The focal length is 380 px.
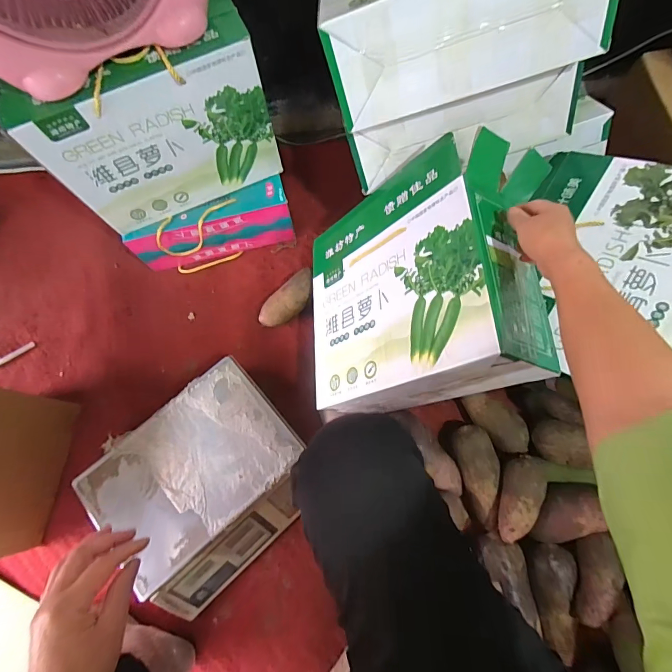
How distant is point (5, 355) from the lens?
0.821 meters

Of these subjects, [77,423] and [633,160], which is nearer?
[633,160]

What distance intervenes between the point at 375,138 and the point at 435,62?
0.478 feet

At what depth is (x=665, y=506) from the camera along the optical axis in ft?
0.700

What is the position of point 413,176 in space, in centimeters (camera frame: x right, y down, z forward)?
(12.3, -25.5, 59.0)

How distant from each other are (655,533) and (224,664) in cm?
74.2

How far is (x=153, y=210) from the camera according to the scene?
0.722 m

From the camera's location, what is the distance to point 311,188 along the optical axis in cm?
103.8

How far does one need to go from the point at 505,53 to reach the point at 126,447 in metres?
0.840

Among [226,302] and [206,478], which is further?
[226,302]

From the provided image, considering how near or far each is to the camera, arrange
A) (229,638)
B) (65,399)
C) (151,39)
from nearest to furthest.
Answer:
1. (151,39)
2. (229,638)
3. (65,399)

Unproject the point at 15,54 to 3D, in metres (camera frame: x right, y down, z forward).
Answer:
(-0.396, -0.348, 0.452)

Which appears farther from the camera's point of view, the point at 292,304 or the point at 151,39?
the point at 292,304

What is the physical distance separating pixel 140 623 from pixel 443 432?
2.066ft

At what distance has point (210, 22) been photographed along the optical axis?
1.768ft

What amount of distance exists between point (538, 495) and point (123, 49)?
3.004 ft

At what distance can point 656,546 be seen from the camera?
20.6 centimetres

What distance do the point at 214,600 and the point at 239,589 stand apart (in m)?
0.045

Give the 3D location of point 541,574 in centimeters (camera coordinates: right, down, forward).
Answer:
(33.6, 38.7, 63.3)

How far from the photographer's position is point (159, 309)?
0.850 meters

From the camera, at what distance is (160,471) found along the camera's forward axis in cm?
65.9

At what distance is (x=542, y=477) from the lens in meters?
0.638

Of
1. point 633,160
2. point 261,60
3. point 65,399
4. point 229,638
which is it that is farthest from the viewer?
point 261,60
